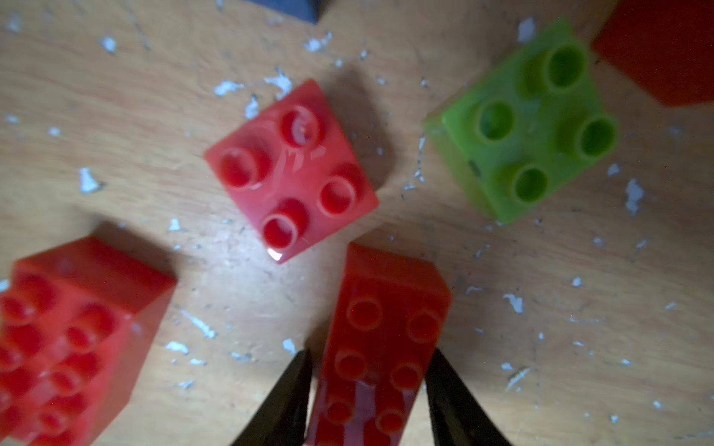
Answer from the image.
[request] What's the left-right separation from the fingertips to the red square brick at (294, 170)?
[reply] Left by 1.7 cm
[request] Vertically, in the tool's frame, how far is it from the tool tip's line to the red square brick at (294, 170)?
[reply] Up by 7.1 cm
